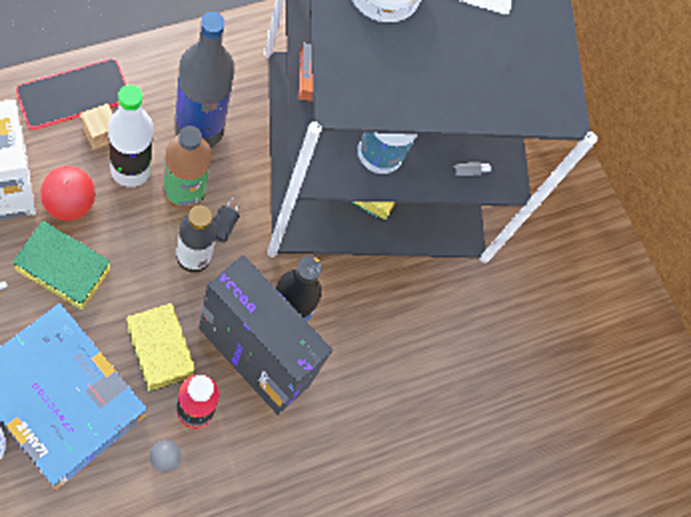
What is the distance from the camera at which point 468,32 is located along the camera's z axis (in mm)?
1289

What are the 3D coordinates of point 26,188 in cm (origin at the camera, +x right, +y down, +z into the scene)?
(-43.2, -9.4, 145.6)

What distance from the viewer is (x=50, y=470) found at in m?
1.387

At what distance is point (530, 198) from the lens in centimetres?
145.8

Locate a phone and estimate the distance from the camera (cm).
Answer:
(70, 92), 161.0 cm

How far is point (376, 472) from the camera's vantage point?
4.963 feet

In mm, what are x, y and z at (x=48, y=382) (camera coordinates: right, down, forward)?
(-389, 163, 1423)

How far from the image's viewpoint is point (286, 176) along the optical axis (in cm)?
162.7

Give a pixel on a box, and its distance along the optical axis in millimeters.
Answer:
(262, 334), 1339 millimeters

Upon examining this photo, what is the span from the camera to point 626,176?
5.528 ft

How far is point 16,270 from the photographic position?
4.951ft

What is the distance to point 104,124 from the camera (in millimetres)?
1566
